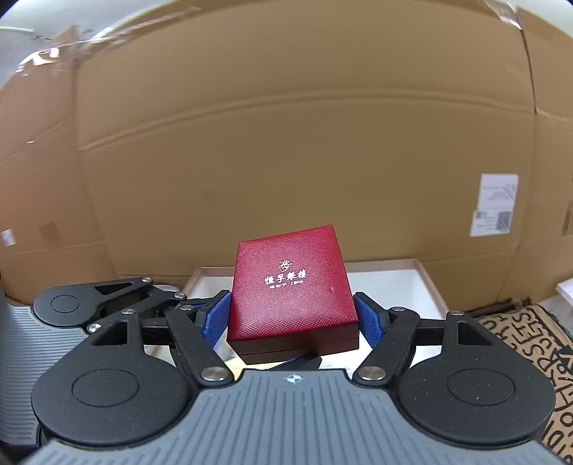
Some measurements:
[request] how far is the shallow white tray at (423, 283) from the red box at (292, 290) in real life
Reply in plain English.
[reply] roughly 24.6 centimeters
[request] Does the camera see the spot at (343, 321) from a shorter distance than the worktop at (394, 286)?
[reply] yep
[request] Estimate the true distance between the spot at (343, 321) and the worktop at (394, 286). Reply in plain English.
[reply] roughly 26.7 centimeters
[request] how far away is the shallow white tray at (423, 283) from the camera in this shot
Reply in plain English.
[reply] Looks like 30.8 centimeters.
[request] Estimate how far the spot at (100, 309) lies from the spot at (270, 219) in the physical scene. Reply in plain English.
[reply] About 23.3 centimeters, straight-line.
